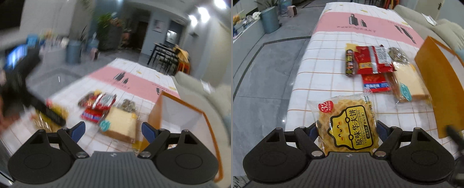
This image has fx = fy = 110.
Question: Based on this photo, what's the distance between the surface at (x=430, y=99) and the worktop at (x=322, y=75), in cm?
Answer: 27.6 centimeters.

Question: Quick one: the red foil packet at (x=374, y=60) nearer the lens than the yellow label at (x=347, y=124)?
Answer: No.

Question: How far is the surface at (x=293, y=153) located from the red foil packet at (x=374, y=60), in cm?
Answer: 23.1 centimeters.

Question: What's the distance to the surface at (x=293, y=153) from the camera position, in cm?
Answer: 5.4 centimeters.

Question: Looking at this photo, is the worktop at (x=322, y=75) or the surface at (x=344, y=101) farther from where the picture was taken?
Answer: The worktop at (x=322, y=75).

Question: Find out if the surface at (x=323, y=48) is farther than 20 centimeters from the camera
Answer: Yes.

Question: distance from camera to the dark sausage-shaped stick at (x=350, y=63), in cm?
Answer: 24.0 centimeters.

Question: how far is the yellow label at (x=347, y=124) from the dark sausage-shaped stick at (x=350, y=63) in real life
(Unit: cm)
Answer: 16.4 centimeters.

